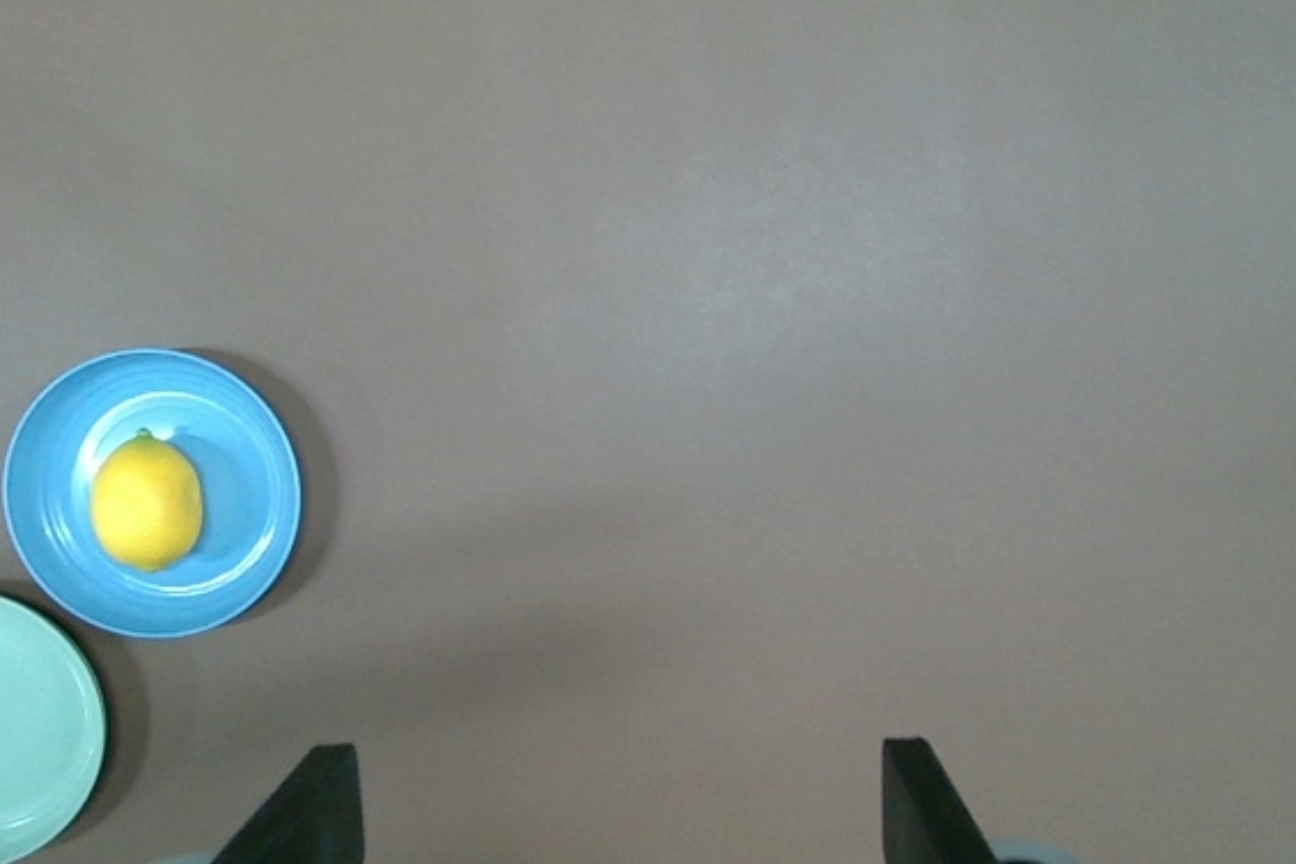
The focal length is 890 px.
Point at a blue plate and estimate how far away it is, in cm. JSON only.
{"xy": [168, 393], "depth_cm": 60.6}
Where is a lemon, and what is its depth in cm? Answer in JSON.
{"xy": [143, 493], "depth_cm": 56.2}
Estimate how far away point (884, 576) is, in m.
0.638
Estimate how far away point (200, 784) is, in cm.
63.4
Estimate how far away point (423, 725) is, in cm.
63.5
